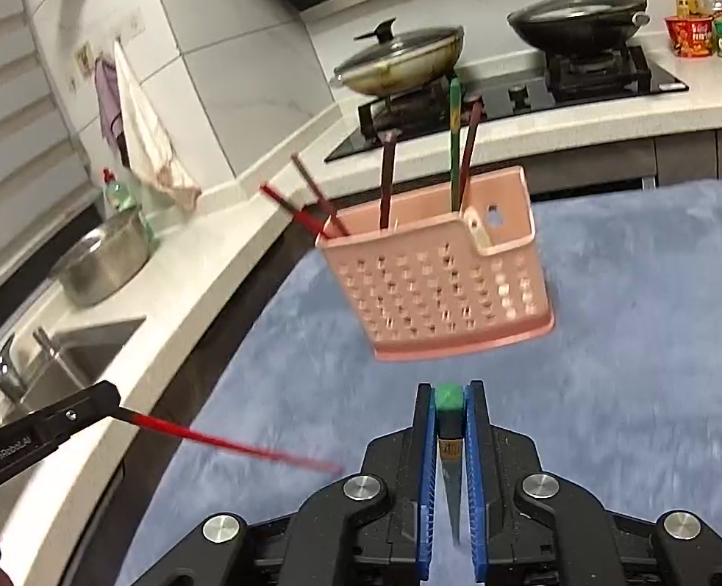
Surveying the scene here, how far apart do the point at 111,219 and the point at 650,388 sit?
1.11m

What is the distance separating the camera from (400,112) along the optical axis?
1.01 m

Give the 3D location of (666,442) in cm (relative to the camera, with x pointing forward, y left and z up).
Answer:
(26.0, -21.3, -11.1)

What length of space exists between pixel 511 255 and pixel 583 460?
175 millimetres

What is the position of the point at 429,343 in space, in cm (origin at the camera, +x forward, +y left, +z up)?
(43.6, -6.5, -4.9)

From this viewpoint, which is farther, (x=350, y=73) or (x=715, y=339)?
(x=350, y=73)

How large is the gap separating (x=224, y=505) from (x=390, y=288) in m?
0.27

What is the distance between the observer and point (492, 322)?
0.41 meters

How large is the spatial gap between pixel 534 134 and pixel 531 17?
33.1 centimetres

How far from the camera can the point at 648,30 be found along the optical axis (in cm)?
90.5

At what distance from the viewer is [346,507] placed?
0.237 ft

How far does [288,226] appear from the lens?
865mm

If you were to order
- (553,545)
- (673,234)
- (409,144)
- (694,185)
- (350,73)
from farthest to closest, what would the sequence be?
1. (350,73)
2. (409,144)
3. (694,185)
4. (673,234)
5. (553,545)

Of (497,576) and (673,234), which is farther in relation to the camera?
(673,234)

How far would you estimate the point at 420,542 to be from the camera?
0.07 metres

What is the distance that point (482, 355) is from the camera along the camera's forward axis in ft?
1.36

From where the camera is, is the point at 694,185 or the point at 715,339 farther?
the point at 694,185

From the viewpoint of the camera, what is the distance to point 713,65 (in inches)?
27.15

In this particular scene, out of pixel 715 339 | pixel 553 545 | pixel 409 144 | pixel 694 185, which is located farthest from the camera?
pixel 409 144

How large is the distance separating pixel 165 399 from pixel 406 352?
349mm

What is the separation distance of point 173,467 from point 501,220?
1.462ft

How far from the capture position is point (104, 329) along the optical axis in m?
0.73

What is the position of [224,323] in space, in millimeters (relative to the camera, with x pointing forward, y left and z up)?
(689, 214, -47)
